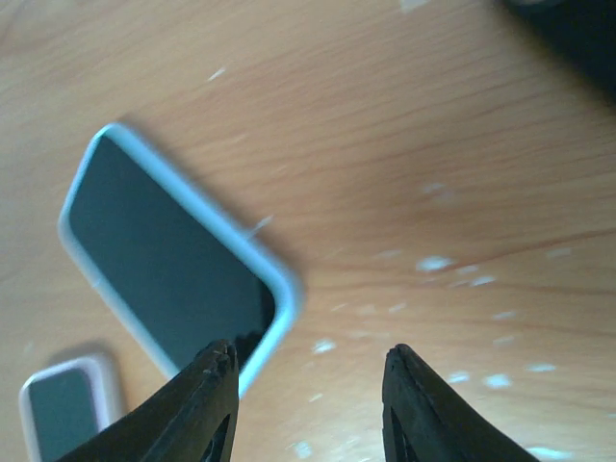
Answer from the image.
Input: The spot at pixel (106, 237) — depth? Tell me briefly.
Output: Looking through the camera, the spot at pixel (106, 237) is about 8.0 inches away.
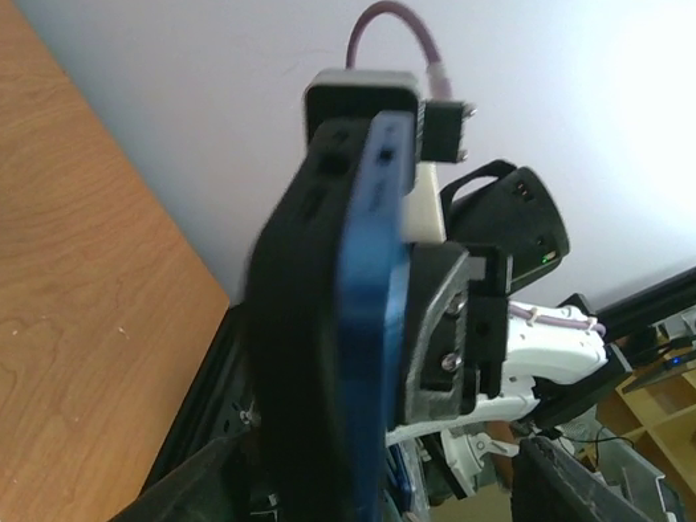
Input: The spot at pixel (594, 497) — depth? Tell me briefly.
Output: Looking through the camera, the spot at pixel (594, 497) is about 2.6 inches away.
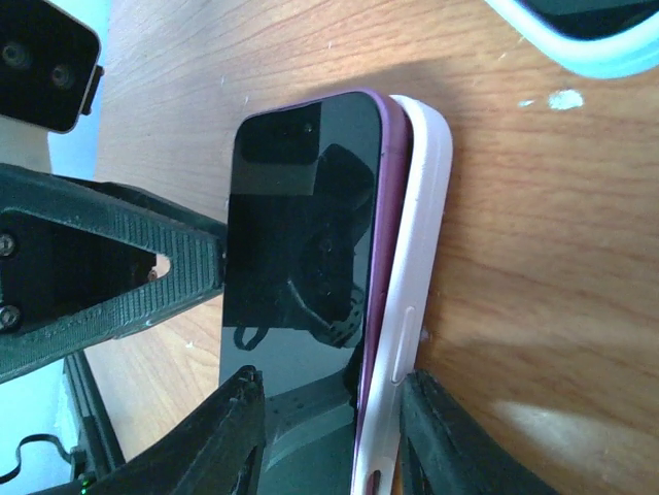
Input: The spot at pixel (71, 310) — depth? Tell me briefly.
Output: Looking through the camera, the spot at pixel (71, 310) is about 5.5 inches away.
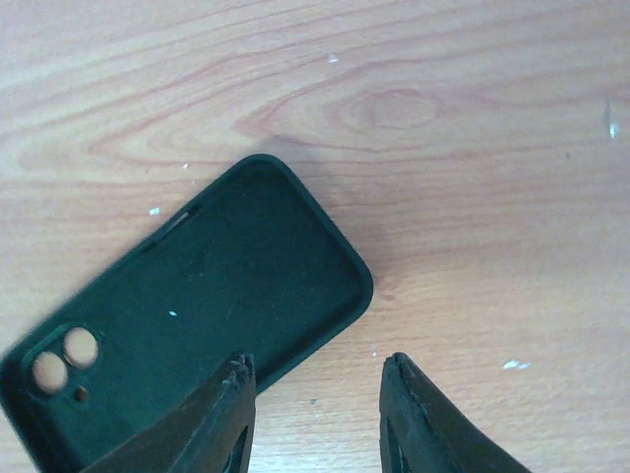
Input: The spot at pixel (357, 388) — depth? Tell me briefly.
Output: Looking through the camera, the spot at pixel (357, 388) is about 5.9 inches away.
